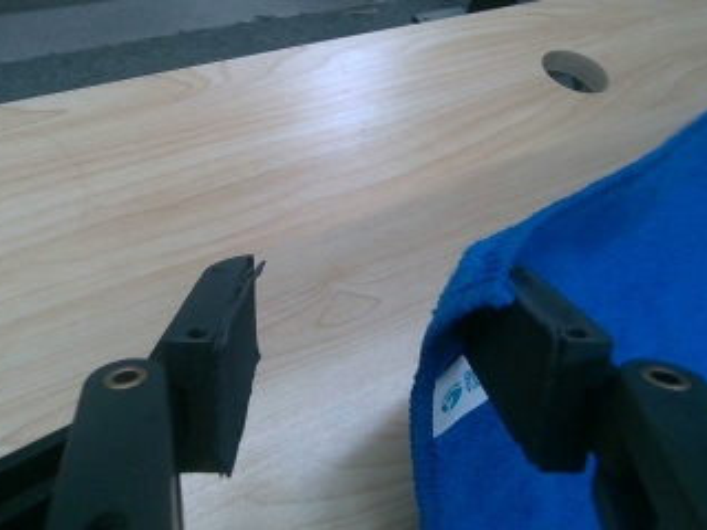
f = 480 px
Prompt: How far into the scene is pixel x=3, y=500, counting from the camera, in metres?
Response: 0.059

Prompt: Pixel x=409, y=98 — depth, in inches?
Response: 12.1

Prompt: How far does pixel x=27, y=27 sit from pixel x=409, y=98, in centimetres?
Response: 130.1

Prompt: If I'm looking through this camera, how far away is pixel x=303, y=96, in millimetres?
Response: 290

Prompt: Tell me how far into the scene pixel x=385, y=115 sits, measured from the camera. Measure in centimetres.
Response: 29.4

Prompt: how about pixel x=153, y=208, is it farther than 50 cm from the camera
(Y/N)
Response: N

